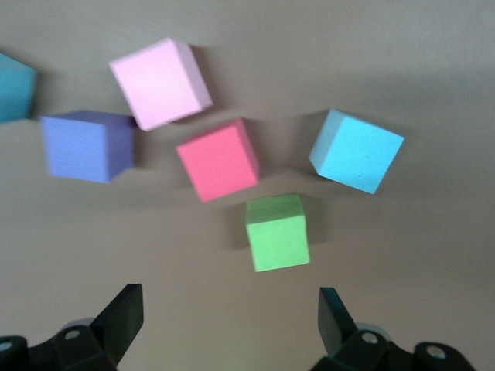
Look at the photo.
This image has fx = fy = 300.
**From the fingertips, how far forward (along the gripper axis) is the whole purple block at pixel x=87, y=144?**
130 millimeters.

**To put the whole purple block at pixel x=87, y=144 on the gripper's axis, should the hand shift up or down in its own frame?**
Up.

